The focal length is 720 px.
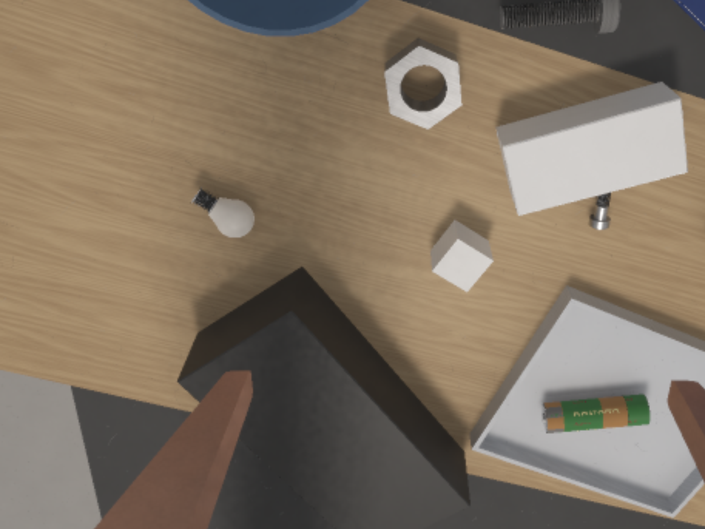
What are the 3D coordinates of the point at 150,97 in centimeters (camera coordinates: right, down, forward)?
(-11.2, -9.3, 41.1)

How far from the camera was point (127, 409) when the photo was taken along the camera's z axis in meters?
0.52

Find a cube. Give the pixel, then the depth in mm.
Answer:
[460, 256], 419 mm

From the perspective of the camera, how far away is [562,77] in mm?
390

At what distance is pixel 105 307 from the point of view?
481 mm

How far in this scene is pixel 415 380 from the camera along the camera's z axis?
0.50 metres

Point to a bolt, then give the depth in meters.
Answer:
(600, 213), 0.417 meters

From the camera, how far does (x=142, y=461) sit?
1.795ft

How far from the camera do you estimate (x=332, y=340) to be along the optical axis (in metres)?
0.44

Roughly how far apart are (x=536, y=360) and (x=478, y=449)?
0.09 metres

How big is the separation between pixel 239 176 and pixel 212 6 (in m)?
0.11

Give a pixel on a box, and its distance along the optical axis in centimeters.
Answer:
(594, 148), 37.5 centimeters

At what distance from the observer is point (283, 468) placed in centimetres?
47.0

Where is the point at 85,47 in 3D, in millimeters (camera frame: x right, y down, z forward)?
(-142, -117, 399)

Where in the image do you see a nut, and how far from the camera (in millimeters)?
[423, 107], 391 millimeters

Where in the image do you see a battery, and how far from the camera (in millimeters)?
[596,414], 476 millimeters

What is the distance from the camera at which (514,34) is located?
15.01 inches

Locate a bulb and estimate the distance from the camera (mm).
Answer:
(227,213), 421 mm

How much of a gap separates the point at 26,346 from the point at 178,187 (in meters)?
0.17

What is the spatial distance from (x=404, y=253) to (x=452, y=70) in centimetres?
12.3
